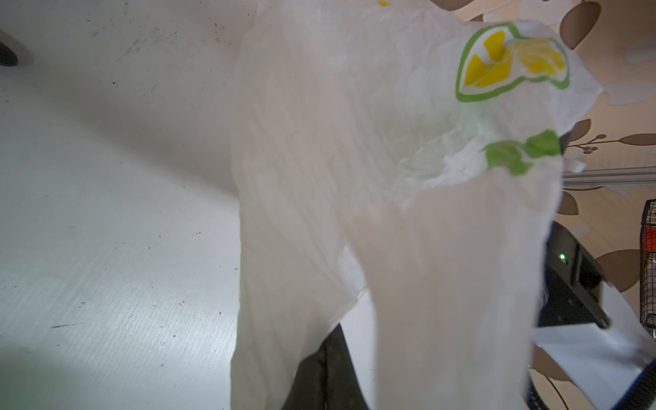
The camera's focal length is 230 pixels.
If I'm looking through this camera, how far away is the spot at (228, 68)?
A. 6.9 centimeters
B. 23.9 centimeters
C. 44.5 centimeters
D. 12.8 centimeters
B.
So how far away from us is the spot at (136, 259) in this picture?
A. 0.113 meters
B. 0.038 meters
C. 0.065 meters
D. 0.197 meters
D.
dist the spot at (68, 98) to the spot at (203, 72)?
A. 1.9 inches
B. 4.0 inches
B.
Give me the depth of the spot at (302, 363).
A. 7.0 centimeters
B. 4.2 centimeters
A.
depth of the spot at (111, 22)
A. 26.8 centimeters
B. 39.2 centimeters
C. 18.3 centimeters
C.
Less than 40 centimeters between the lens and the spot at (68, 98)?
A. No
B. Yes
B.
